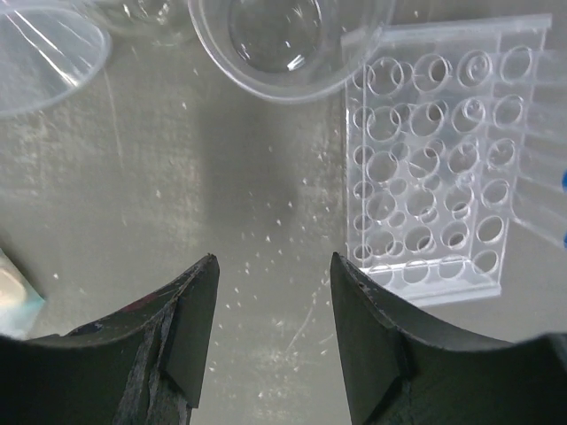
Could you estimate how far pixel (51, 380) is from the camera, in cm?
It's 4.5cm away.
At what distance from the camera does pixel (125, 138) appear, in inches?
6.7in.
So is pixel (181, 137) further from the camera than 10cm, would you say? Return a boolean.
true
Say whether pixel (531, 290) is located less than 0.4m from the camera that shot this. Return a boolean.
true
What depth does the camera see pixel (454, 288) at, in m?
That's 0.225m.
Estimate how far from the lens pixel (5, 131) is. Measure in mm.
163mm.
